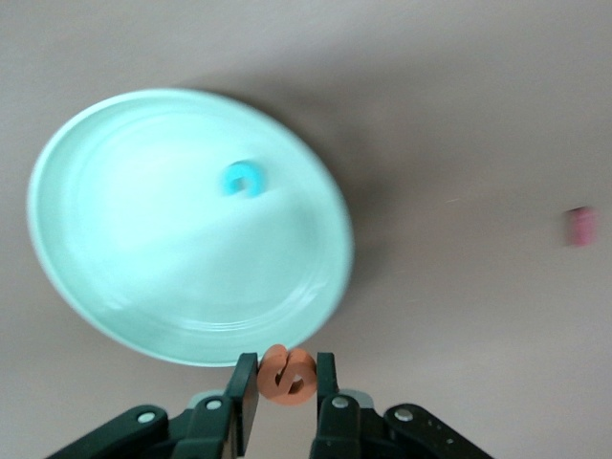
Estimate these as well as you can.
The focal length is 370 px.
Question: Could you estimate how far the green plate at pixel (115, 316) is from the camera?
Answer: Roughly 268mm from the viewpoint.

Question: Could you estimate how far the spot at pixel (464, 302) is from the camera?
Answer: Roughly 280mm from the viewpoint.

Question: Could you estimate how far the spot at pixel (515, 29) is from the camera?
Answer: Roughly 197mm from the viewpoint.

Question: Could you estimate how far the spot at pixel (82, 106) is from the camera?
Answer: Roughly 218mm from the viewpoint.

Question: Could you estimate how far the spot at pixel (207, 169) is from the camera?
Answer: Roughly 230mm from the viewpoint.

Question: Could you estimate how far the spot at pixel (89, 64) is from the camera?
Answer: Roughly 208mm from the viewpoint.

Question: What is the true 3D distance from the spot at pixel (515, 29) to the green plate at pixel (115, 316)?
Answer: It comes to 313mm.

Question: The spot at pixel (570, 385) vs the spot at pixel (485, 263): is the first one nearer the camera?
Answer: No.

